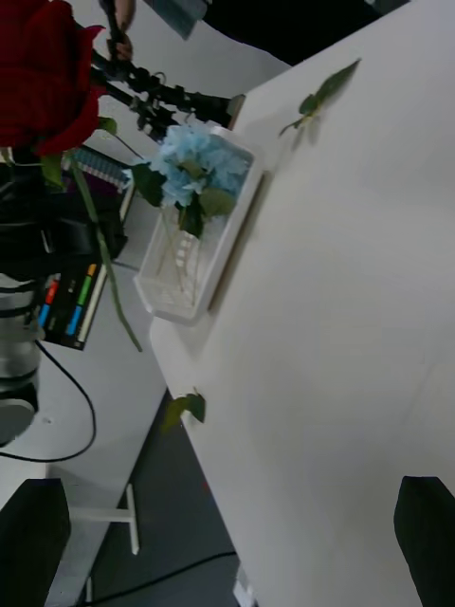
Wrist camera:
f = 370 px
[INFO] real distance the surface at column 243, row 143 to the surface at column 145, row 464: 2.86 m
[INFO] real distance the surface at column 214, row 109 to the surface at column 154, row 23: 1.49 m
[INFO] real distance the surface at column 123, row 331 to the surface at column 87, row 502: 1.57 m
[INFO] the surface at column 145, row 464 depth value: 2.97 m
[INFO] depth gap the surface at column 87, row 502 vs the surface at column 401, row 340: 2.73 m
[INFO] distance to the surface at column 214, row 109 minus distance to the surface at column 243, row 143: 0.43 m
